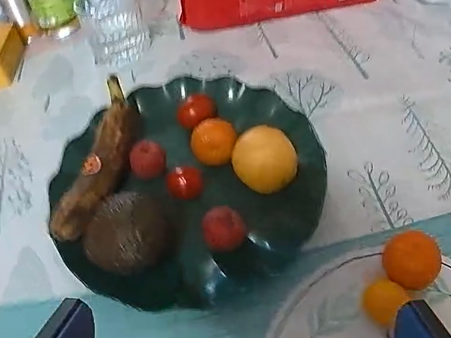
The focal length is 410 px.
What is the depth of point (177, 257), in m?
0.317
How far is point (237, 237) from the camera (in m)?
0.303
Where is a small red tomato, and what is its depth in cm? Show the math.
Position in the image: (225, 231)
Edges: (215, 207), (232, 250)
Span in the image = √((232 - 215)² + (250 - 207)²) = 46 px
Real span ≈ 3.5 cm
Distance = focal length × real span / span in the image = 410 × 3.5 / 46 = 31.2 cm
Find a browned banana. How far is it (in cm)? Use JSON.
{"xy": [102, 173], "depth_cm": 33.3}
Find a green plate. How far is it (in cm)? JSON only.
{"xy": [195, 276], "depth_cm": 30.5}
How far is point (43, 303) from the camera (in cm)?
30.6
